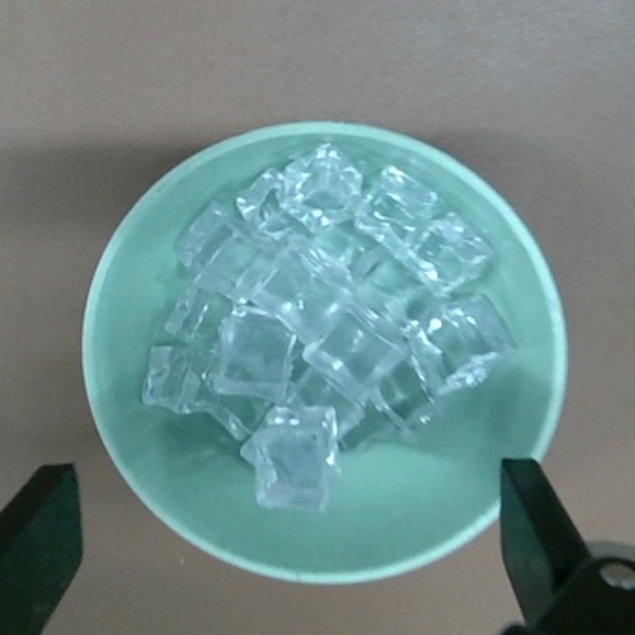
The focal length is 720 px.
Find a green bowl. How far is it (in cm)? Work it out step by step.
Pixel: (418, 498)
Opposite edges: (84, 352), (565, 352)
Apparent span = 565 - 84 = 481 px
True span ≈ 13.1 cm
Distance = focal length × true span / apparent span = 720 × 13.1 / 481 = 19.6 cm
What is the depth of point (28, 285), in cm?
25.2
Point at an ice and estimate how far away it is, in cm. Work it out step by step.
Pixel: (289, 451)
Opposite edges: (288, 407), (292, 506)
Apparent span = √((292 - 288)² + (506 - 407)²) = 99 px
True span ≈ 2.9 cm
Distance = focal length × true span / apparent span = 720 × 2.9 / 99 = 21.1 cm
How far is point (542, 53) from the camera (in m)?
0.231
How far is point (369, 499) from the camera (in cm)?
21.8
